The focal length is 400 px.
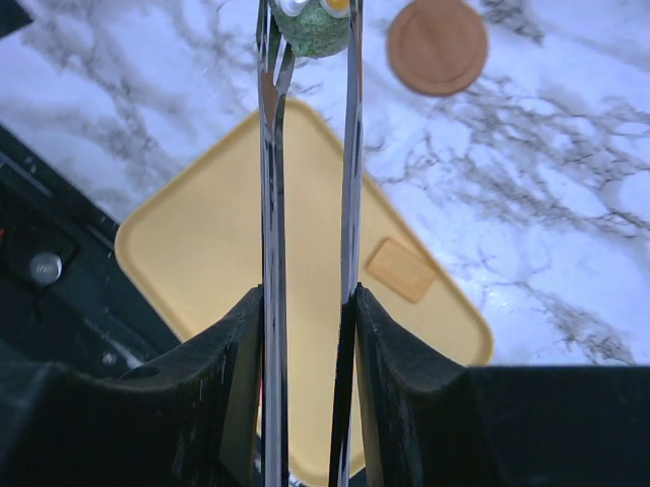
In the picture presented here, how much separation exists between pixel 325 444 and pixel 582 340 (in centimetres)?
25.6

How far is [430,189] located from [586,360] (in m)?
0.215

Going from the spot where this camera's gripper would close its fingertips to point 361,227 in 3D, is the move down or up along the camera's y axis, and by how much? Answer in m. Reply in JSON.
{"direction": "up", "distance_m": 0.036}

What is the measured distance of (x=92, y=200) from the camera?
36.8 centimetres

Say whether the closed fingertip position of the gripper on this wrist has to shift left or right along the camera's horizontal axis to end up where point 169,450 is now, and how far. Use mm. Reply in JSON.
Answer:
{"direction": "left", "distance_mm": 17}

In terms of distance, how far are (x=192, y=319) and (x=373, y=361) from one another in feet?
1.031

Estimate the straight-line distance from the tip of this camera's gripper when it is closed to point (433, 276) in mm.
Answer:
227

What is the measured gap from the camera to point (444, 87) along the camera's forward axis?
0.356 m

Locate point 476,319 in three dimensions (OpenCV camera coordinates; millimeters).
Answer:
(134, 66, 358)

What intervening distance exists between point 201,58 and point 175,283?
0.209 metres

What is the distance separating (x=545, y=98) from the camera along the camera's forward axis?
1.187 feet

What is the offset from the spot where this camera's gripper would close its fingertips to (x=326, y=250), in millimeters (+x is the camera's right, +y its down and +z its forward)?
(5, -16, 214)

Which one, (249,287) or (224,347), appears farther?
(249,287)

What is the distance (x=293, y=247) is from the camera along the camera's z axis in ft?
1.193

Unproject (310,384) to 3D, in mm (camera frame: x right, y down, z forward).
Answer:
(-16, 127, 366)

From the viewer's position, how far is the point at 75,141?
0.367 metres

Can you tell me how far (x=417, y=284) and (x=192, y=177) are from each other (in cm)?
22.6

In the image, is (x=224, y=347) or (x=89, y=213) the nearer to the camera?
(x=224, y=347)

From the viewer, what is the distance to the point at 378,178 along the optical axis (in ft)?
1.195

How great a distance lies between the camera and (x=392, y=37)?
35.7 cm

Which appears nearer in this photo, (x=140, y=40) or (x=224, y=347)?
(x=224, y=347)

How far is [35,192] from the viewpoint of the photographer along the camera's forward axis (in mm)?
366

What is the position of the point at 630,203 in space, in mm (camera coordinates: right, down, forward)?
(278, -39, 362)

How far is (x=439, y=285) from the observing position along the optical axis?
36.1 cm

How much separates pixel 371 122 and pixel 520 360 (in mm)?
259
